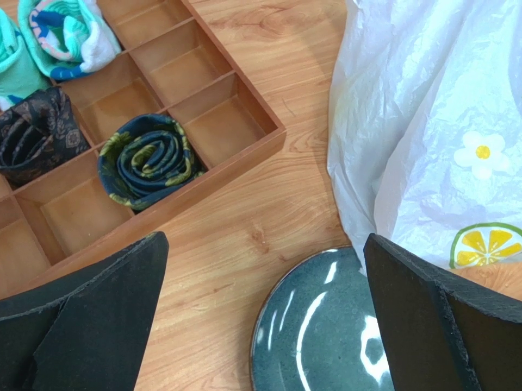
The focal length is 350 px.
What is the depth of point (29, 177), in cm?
32.8
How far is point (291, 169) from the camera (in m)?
0.403
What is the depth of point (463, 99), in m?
0.281
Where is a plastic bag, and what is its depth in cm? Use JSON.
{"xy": [469, 144], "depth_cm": 28.2}
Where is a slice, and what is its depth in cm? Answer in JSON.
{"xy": [488, 242], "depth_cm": 29.5}
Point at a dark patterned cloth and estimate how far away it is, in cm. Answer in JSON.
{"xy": [31, 140], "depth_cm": 33.4}
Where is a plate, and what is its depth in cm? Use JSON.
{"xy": [317, 346], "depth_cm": 34.2}
